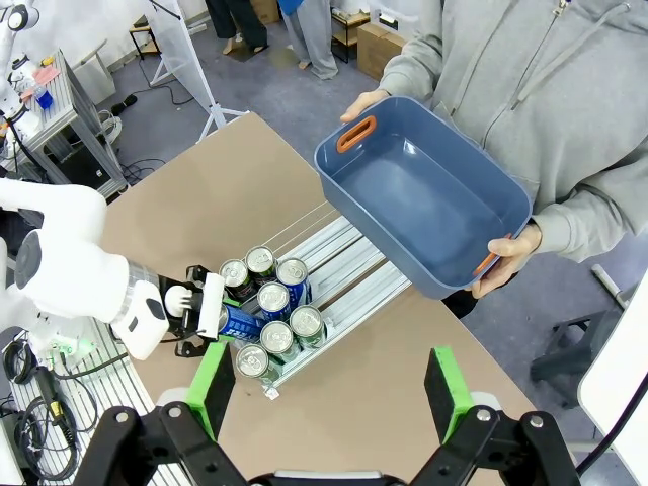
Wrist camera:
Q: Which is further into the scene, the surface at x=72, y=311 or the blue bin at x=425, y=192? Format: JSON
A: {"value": "blue bin at x=425, y=192"}
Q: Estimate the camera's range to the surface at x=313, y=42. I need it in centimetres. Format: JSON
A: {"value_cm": 200.4}
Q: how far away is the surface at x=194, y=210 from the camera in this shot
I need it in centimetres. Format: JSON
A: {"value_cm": 83.9}
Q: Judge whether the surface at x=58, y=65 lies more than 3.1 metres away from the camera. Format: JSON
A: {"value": false}
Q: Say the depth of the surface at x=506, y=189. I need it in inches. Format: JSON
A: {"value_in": 19.4}
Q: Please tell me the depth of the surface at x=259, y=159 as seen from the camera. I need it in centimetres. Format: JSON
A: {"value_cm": 89.0}
